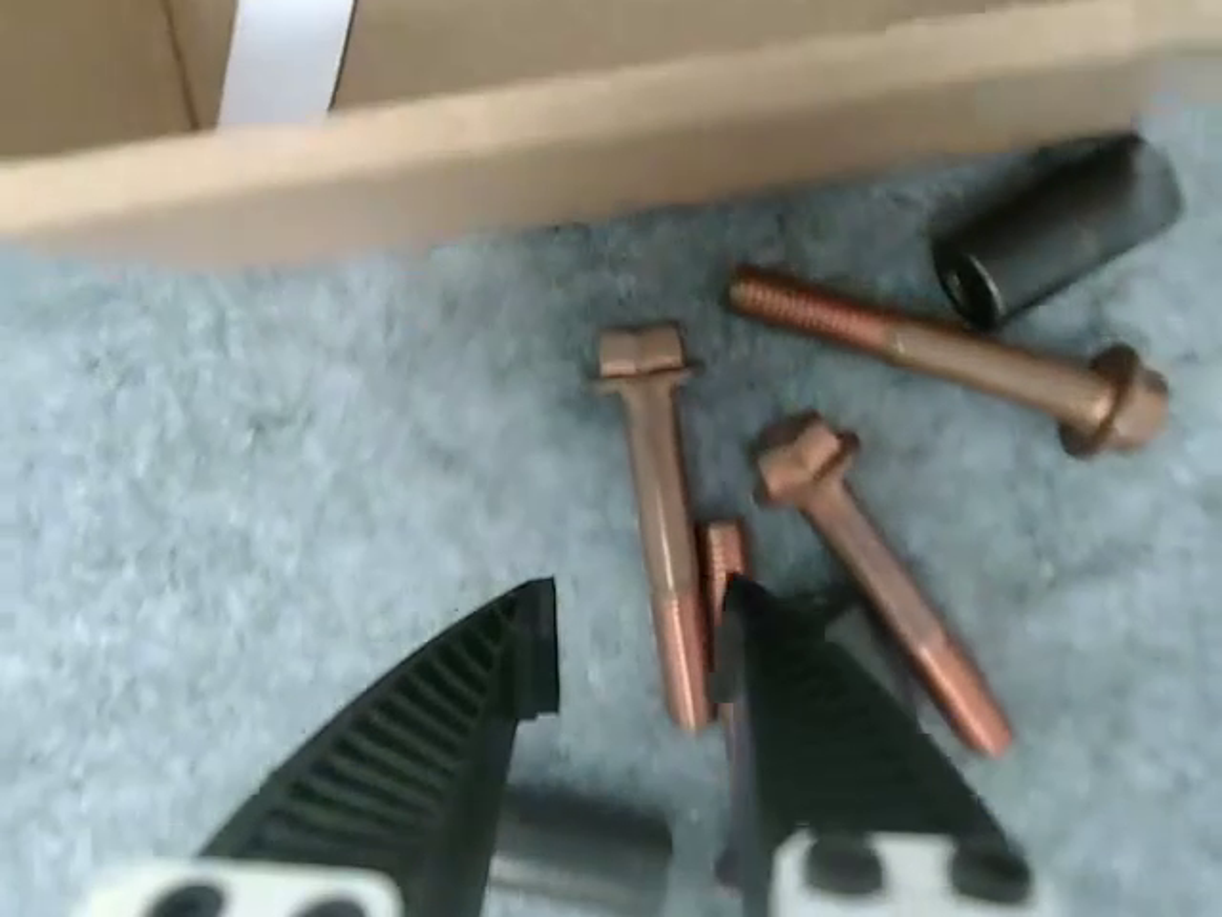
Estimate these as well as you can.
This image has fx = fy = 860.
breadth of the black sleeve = 1.7 cm.
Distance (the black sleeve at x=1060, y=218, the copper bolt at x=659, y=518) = 8.1 cm.
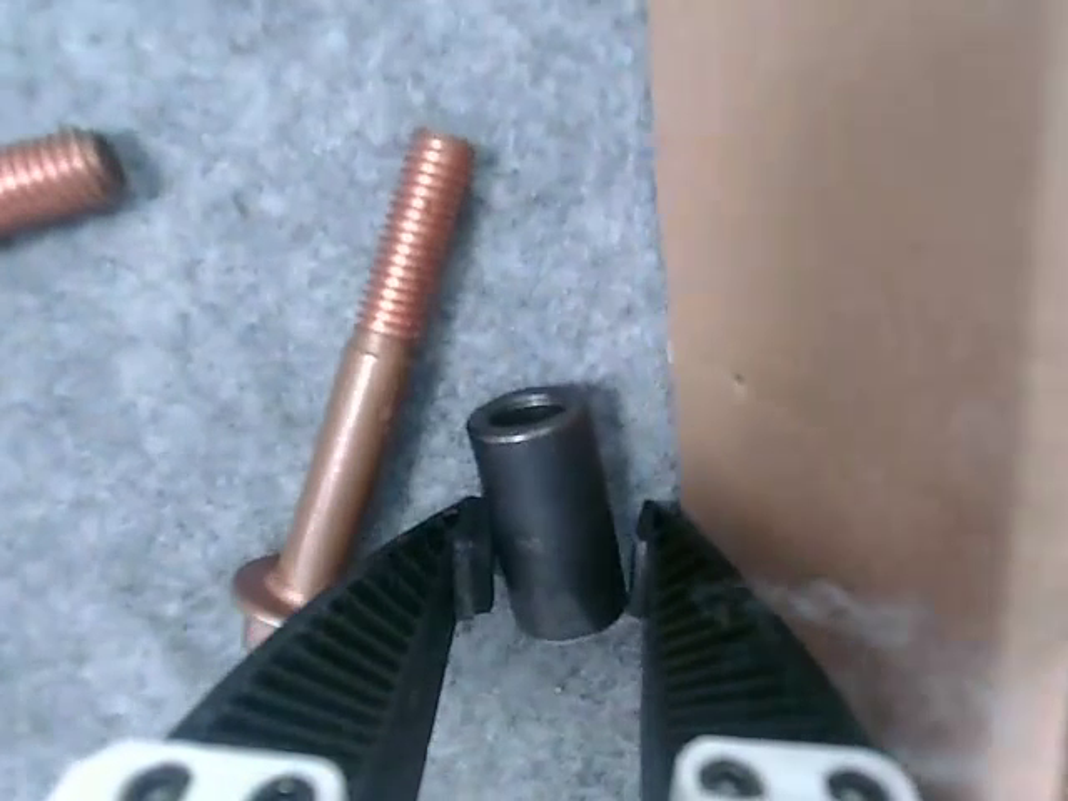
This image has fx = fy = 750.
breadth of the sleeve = 1.7 cm.
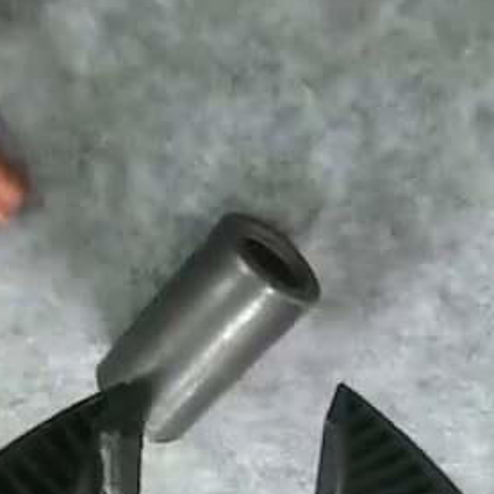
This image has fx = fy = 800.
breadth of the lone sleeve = 1.8 cm.
